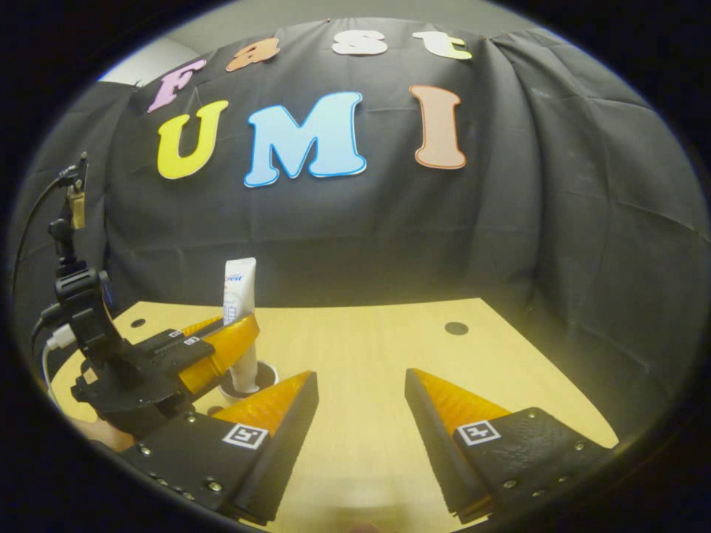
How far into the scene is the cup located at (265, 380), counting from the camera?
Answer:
0.251 meters.
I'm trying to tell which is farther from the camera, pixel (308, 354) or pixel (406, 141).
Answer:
Pixel (406, 141).
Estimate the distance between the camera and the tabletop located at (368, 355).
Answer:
0.395 meters.
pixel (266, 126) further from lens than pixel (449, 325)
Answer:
Yes.
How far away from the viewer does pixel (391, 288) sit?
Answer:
0.664 meters.
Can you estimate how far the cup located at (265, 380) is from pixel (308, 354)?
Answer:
0.156 meters.
